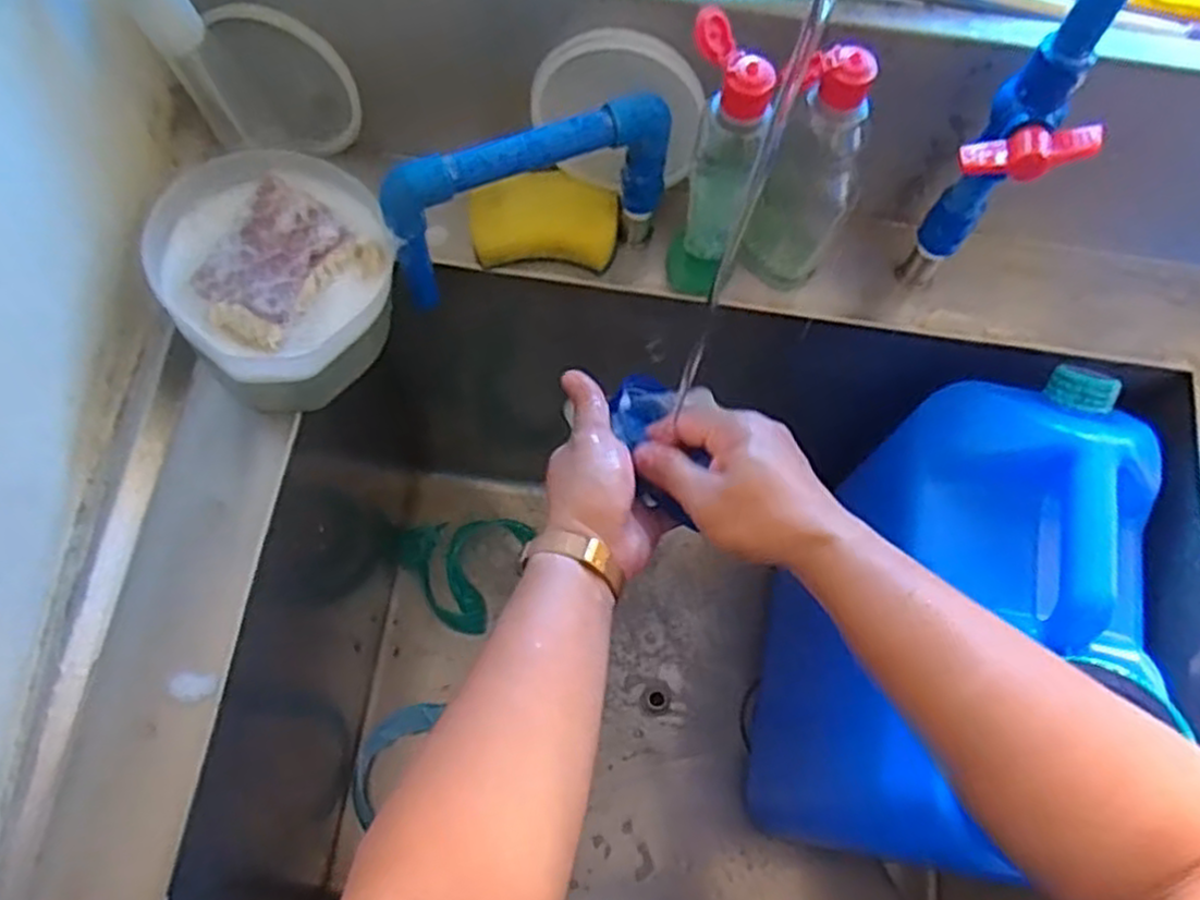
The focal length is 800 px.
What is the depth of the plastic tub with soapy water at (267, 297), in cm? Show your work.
Endpoints: (267, 148), (267, 411)
Actual size ≈ 16.5 cm
Apparent size = 411 − 148 = 263 px
Distance from the camera = focal length × actual size ÷ apparent size = 800 × 16.5 ÷ 263 = 50.2 cm
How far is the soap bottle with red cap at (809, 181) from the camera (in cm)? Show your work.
Endpoints: (865, 47), (770, 286)
Actual size ≈ 16.1 cm
Apparent size = √((865 − 770)² + (286 − 47)²) = 257 px
Distance from the camera = focal length × actual size ÷ apparent size = 800 × 16.1 ÷ 257 = 50.1 cm
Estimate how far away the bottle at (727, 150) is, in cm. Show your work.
Endpoints: (719, 7), (686, 295)
Actual size ≈ 17.6 cm
Apparent size = √((719 − 686)² + (295 − 7)²) = 290 px
Distance from the camera = focal length × actual size ÷ apparent size = 800 × 17.6 ÷ 290 = 48.6 cm
